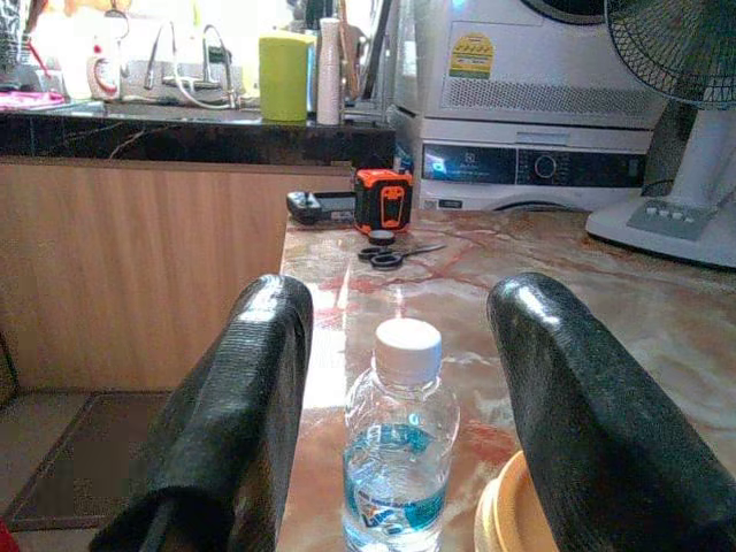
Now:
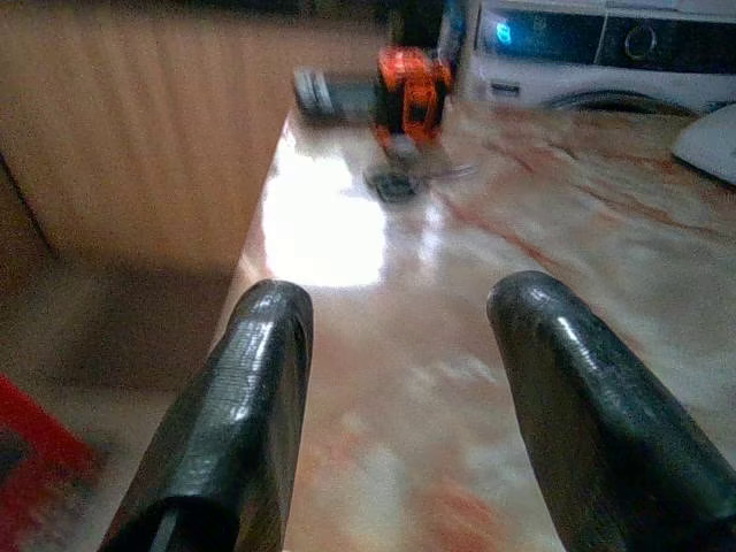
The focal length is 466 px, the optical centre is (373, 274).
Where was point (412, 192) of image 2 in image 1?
[396, 261]
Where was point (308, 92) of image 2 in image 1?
[303, 204]
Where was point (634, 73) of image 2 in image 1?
[546, 186]
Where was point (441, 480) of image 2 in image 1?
[461, 415]
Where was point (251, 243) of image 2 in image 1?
hidden
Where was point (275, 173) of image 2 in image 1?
[285, 254]
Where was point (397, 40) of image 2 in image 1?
hidden
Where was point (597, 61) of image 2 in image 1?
[516, 181]
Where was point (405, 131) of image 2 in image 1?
[383, 227]
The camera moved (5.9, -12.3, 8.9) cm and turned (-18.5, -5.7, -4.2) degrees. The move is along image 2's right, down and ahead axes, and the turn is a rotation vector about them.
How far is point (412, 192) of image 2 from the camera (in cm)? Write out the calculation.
Same point in image 1: (396, 261)
Lens distortion: small
Corrected for the turn = (396, 261) rotated by (18.5, 5.7, 4.2) degrees = (453, 106)
Shift in y = 106 − 192 = -86 px
Pixels from centre = 106 − 274 = -168 px
Depth = (focal length × move down − pixels from centre × move ahead) ÷ shift = (466 × (-12.3) − (-168) × 8.9) ÷ (-86) = (-5731.8 − (-1495.2)) ÷ (-86) = -4236.6 ÷ (-86) = 49.3 cm
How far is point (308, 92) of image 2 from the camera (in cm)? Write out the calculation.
Same point in image 1: (303, 204)
Lens distortion: small
Corrected for the turn = (303, 204) rotated by (18.5, 5.7, 4.2) degrees = (357, 34)
Shift in y = 34 − 92 = -58 px
Pixels from centre = 34 − 274 = -240 px
Depth = (focal length × move down − pixels from centre × move ahead) ÷ shift = (466 × (-12.3) − (-240) × 8.9) ÷ (-58) = (-5731.8 − (-2136)) ÷ (-58) = -3595.8 ÷ (-58) = 62.0 cm
